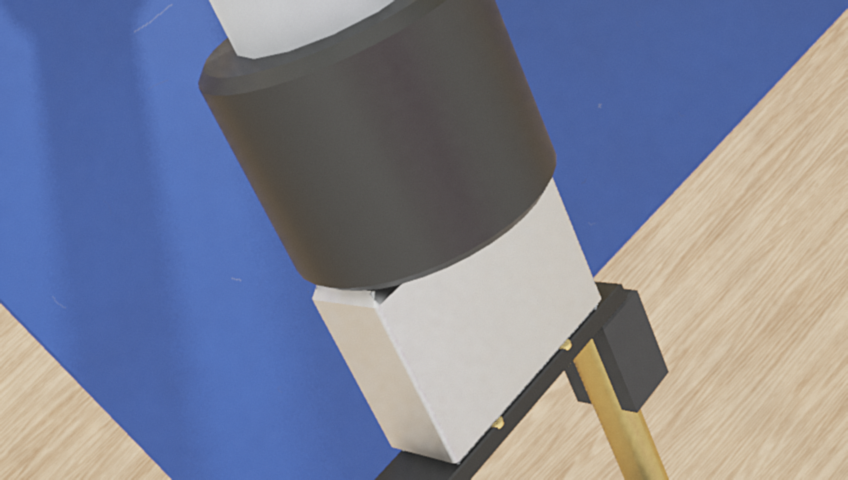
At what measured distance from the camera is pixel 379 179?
25.2 cm

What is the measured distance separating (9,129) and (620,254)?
2.657 ft

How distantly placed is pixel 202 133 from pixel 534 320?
313mm

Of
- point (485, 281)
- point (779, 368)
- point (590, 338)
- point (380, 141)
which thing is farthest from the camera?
point (779, 368)

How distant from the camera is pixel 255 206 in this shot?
1.866ft

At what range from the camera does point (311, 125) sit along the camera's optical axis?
0.247 meters

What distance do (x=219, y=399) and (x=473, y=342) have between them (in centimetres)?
28.4

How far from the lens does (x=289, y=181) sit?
259 millimetres

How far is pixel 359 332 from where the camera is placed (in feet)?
0.925

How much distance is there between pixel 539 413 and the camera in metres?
1.221

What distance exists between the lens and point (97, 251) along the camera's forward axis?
56.4 cm

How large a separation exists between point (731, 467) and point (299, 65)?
3.507ft

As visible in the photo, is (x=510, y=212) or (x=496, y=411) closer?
(x=510, y=212)

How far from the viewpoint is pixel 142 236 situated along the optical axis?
566mm

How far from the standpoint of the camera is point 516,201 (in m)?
0.266

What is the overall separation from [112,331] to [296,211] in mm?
321

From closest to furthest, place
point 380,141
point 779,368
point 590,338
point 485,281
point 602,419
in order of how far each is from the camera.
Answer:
point 380,141
point 485,281
point 590,338
point 602,419
point 779,368

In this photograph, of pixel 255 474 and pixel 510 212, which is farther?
pixel 255 474

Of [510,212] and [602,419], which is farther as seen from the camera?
[602,419]

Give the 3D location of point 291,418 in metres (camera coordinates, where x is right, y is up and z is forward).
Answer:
(-0.065, -0.087, 0.547)

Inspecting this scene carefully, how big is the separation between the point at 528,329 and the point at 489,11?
0.301 feet

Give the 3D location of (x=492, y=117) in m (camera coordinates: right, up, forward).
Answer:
(0.016, 0.028, 0.259)

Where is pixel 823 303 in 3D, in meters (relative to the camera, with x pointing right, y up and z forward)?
(0.443, -0.070, 1.245)
